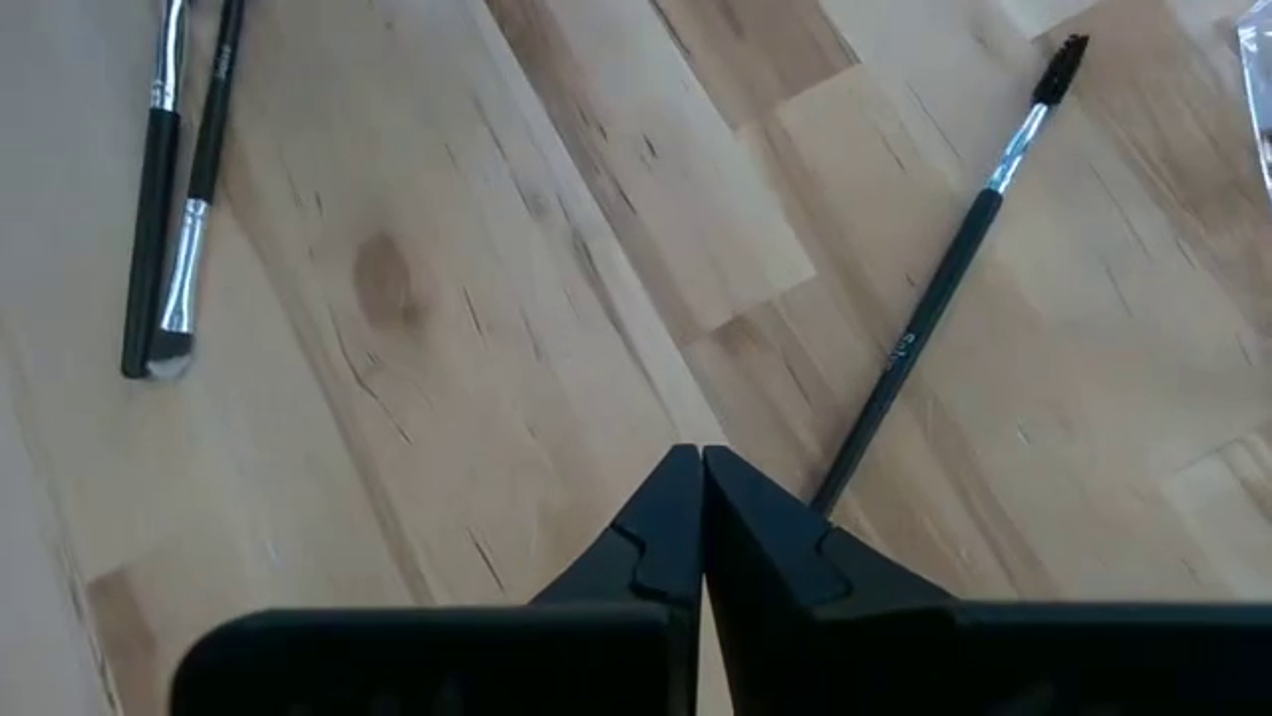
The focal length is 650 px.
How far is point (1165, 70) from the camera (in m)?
0.177
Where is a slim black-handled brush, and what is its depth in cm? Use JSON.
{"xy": [1062, 70], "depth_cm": 17.6}
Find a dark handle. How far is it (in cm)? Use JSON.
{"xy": [165, 120], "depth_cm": 19.6}
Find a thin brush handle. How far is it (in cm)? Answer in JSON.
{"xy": [956, 261], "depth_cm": 16.9}
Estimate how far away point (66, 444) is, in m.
0.184
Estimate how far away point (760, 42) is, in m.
0.190
